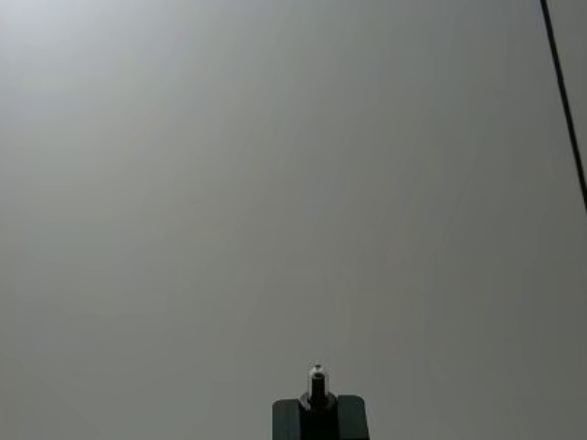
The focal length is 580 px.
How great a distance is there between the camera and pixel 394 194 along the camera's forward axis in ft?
1.663

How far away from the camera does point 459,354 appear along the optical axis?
49.7 cm

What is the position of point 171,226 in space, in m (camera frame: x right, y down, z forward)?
(-0.130, 0.008, 0.618)

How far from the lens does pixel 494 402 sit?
0.487 metres

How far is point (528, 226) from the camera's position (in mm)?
457

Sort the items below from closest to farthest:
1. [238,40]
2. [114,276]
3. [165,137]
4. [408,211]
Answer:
[408,211] → [238,40] → [165,137] → [114,276]

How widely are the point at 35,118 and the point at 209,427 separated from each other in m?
0.406

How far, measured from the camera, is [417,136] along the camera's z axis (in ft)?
1.607

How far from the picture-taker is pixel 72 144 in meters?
0.653

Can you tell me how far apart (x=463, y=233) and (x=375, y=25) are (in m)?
0.192

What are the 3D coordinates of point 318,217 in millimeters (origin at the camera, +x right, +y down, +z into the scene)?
(24, -2, 545)

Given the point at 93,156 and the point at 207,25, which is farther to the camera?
the point at 93,156

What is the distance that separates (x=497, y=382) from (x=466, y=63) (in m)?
0.269

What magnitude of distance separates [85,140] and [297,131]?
10.13 inches

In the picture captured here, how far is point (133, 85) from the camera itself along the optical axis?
60.6 centimetres

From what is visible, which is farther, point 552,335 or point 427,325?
point 427,325

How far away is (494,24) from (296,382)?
376 mm

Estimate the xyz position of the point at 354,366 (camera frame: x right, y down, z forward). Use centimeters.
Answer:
(5.9, 14.2, 54.7)

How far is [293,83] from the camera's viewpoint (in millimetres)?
534

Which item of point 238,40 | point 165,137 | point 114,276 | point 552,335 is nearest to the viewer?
point 552,335

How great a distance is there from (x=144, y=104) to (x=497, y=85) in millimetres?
350

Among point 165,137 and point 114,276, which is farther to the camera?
point 114,276

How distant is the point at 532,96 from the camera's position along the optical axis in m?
0.443
